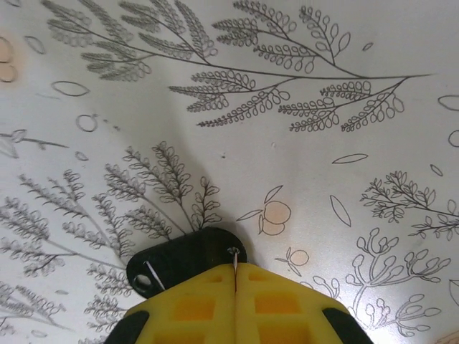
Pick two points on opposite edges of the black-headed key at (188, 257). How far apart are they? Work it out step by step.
Physical span ≈ 4.6 cm
Endpoints: (127, 280), (239, 239)
Span in the image = √((239 − 127)² + (280 − 239)²) = 119 px
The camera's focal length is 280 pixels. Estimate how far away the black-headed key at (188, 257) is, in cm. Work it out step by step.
Distance = focal length × physical span / span in the image = 280 × 4.6 / 119 = 10.8 cm
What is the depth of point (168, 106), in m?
0.09
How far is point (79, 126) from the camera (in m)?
0.09
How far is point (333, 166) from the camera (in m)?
0.09
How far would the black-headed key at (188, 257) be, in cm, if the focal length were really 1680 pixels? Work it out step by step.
Distance = focal length × physical span / span in the image = 1680 × 4.6 / 119 = 64.9 cm
